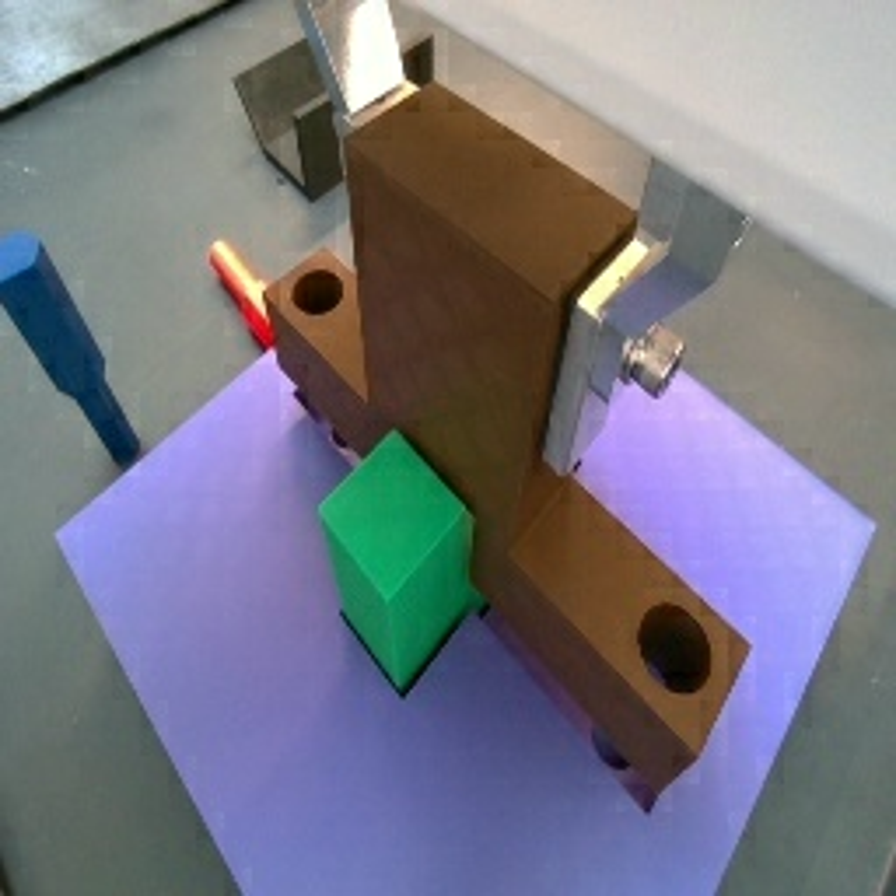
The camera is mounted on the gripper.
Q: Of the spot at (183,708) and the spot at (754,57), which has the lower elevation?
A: spot at (183,708)
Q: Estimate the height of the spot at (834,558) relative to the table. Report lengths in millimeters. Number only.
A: 52
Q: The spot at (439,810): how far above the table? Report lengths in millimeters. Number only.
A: 54
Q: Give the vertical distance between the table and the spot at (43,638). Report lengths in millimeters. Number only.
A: 0
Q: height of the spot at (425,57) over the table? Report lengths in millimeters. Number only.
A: 39
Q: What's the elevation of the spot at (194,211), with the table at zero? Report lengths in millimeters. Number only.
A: 0
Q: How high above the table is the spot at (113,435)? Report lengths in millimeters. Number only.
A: 16
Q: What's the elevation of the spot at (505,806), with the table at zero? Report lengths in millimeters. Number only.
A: 53
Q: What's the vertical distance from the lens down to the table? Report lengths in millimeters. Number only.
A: 242
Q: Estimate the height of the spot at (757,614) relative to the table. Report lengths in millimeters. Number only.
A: 52
